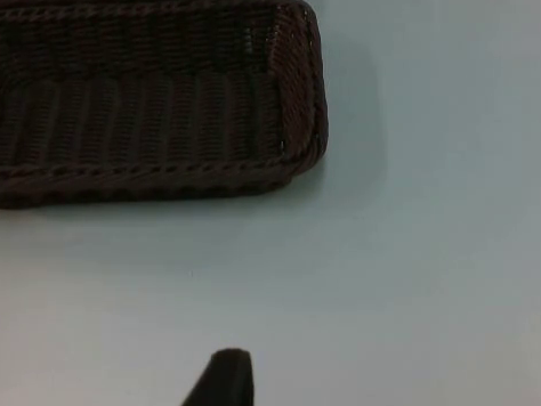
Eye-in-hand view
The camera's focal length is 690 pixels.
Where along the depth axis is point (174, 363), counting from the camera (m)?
0.425 m.

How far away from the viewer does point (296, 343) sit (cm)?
Maybe 42.8 cm.

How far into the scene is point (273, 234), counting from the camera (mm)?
Depth: 485 mm.

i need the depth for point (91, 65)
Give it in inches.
Approximately 23.1 in.

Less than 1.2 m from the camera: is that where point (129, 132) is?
yes

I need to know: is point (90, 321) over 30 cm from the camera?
yes

